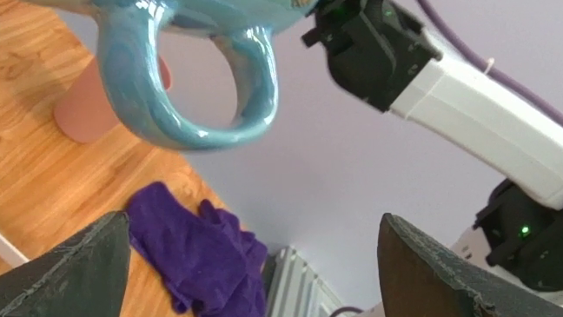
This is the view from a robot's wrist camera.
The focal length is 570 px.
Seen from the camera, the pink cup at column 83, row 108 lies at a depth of 63 cm.
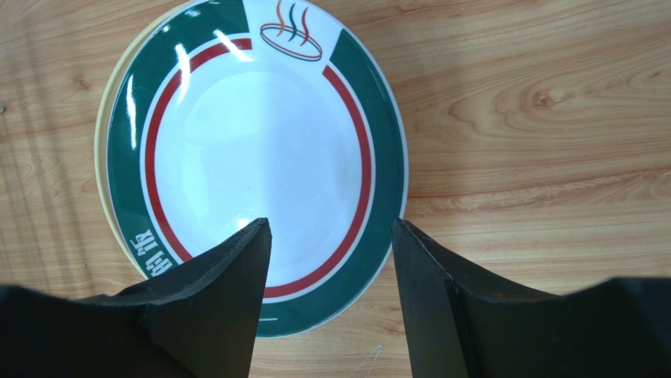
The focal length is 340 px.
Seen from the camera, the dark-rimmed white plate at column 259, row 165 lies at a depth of 21 cm.
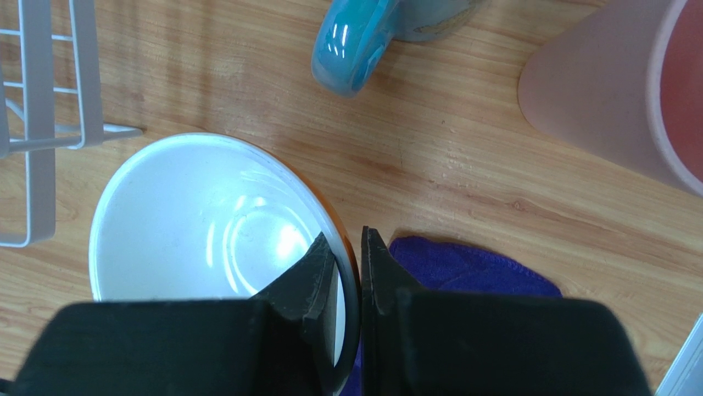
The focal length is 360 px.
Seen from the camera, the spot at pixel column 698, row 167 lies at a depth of 14 cm.
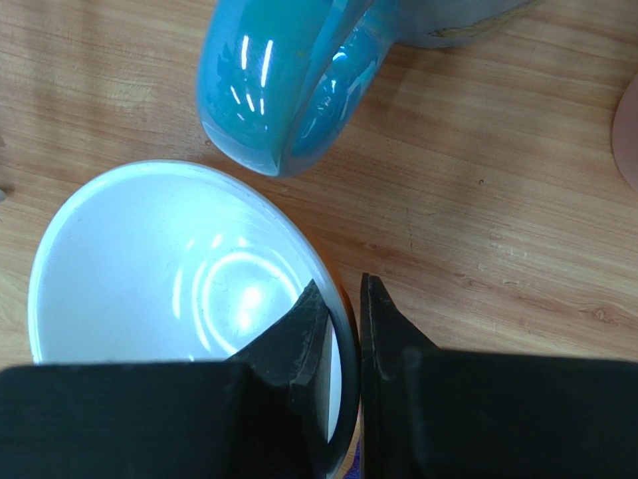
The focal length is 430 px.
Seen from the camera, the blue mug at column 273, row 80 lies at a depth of 6 cm.
